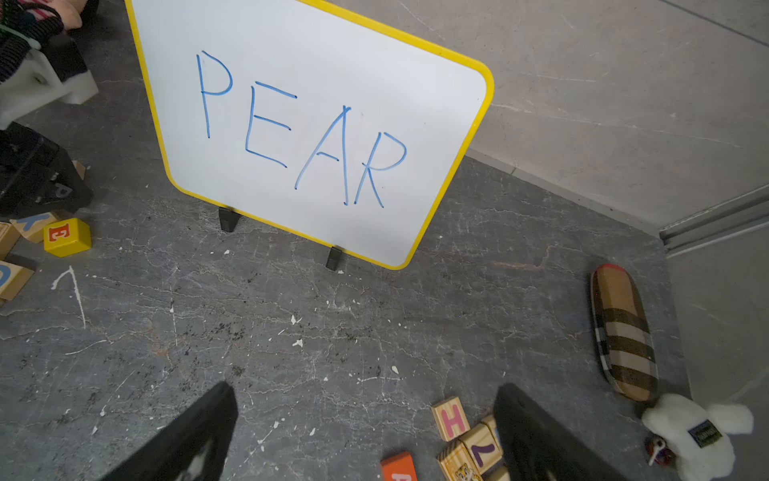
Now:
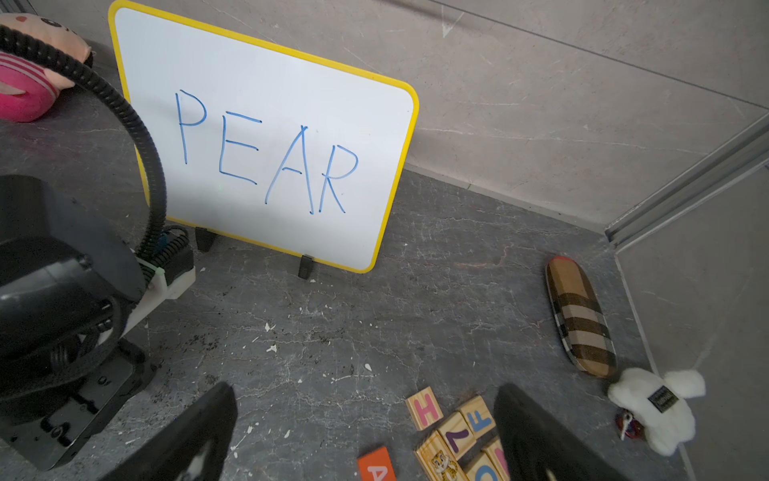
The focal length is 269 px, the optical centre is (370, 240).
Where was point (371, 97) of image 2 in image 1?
[433, 78]
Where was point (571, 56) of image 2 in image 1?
[682, 24]
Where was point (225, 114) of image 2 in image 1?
[254, 85]
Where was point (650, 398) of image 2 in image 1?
[691, 431]
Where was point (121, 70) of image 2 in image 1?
[131, 21]
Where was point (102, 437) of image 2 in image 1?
[134, 420]
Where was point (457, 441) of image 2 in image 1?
[482, 456]
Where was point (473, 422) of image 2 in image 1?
hidden
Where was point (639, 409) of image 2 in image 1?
[675, 439]
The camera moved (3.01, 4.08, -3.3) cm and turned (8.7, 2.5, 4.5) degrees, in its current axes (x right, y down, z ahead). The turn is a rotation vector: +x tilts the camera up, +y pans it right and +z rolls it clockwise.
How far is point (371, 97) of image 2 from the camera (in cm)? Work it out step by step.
Match in image 1: (433, 78)
Lens distortion: small, but non-square pixels can throw off triangulation
Estimated depth ≈ 25.5 cm
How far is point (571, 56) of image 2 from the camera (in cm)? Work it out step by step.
Match in image 1: (682, 24)
Lens distortion: small, but non-square pixels can throw off triangulation
Estimated depth ≈ 36.5 cm
